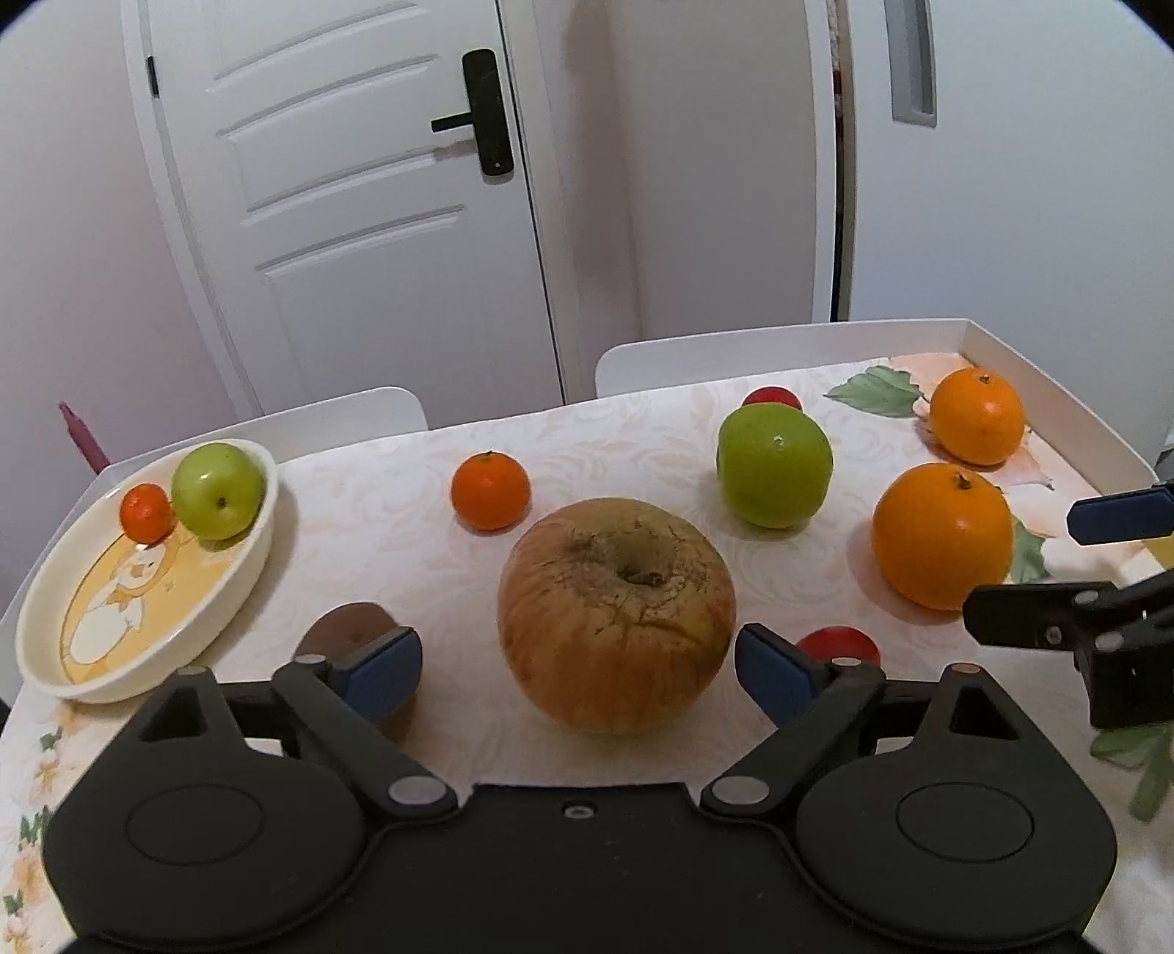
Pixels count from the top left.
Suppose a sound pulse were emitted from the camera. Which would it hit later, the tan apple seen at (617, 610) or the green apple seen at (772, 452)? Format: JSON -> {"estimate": "the green apple"}
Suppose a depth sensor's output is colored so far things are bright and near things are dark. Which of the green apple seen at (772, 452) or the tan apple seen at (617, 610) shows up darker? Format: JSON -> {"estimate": "the tan apple"}
